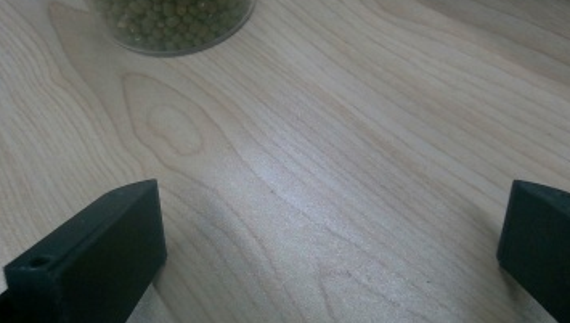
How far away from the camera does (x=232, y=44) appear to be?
12.0cm

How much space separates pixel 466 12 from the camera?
0.123 metres

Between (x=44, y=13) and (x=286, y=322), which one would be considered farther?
(x=44, y=13)

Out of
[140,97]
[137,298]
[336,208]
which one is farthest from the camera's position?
[140,97]

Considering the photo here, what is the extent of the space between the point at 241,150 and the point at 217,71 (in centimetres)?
3.1

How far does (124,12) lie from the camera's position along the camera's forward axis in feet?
0.350

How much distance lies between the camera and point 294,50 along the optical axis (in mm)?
117

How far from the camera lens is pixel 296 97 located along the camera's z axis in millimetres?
108

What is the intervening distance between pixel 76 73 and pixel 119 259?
3.16 inches

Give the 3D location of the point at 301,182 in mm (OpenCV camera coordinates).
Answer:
(4, 6, 95)

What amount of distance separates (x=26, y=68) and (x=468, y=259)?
14.6cm

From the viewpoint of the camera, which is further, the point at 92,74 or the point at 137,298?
the point at 92,74

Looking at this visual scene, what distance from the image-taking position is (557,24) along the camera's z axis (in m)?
0.118

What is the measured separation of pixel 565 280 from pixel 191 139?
9.3 centimetres

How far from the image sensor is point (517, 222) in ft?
0.230

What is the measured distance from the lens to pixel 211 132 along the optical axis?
0.104 meters

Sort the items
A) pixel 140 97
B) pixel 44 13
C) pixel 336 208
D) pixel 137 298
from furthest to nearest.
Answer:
1. pixel 44 13
2. pixel 140 97
3. pixel 336 208
4. pixel 137 298

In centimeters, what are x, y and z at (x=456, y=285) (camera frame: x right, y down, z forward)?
(4.1, 2.9, 8.1)

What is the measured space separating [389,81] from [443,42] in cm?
2.6

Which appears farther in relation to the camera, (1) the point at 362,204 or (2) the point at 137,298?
(1) the point at 362,204

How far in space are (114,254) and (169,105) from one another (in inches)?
2.27

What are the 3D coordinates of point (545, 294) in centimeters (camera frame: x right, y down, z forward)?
(5.0, 2.6, 6.4)

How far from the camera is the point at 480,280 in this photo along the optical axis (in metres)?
0.081
